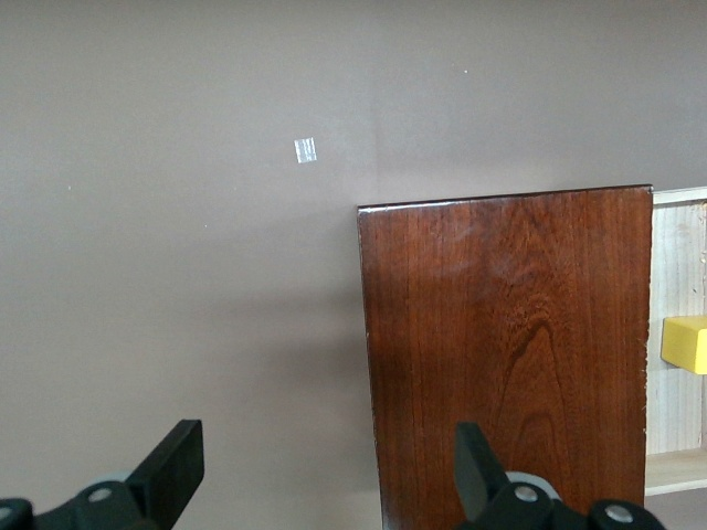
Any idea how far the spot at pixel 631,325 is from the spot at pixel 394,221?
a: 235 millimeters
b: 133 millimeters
a
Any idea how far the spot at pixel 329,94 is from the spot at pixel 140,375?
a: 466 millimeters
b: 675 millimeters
a
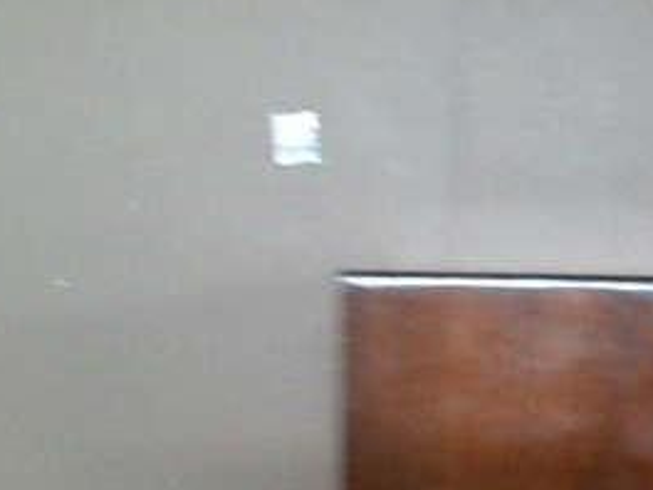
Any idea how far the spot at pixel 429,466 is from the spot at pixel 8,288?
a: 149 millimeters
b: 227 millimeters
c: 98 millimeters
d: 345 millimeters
d
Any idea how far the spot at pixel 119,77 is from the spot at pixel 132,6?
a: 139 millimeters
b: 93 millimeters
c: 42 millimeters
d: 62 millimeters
c
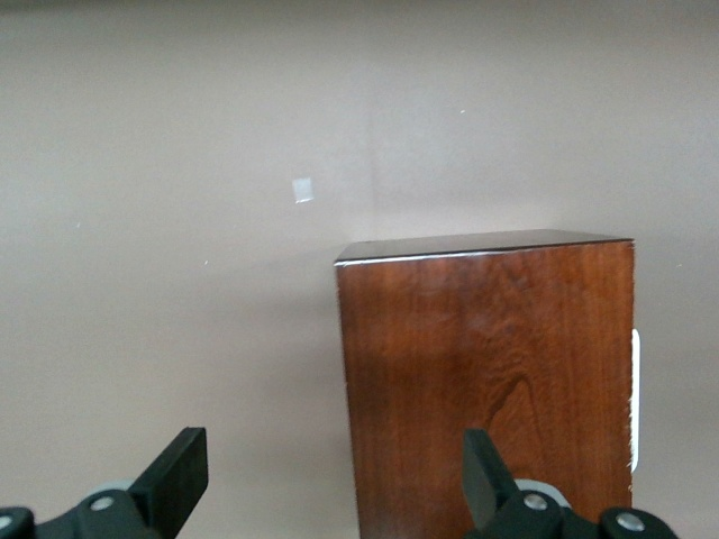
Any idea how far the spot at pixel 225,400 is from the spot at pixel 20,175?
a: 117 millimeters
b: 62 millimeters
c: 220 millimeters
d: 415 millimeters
d
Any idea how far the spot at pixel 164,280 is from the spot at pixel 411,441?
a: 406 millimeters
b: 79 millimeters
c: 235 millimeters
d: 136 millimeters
a
